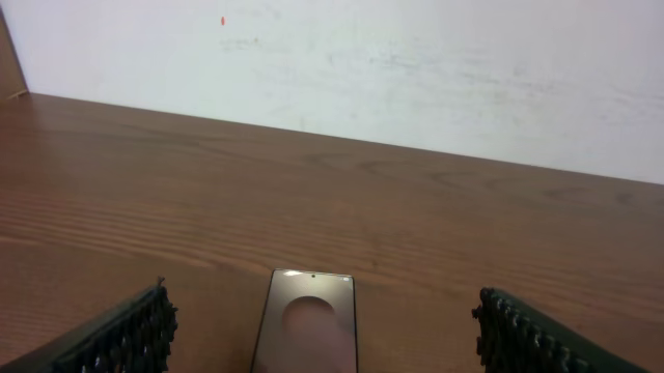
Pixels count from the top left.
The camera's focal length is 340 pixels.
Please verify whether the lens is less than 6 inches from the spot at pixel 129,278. no
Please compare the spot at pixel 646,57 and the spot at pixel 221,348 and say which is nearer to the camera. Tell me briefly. The nearer one is the spot at pixel 221,348.
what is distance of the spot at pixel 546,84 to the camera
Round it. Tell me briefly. It's about 22 inches away.
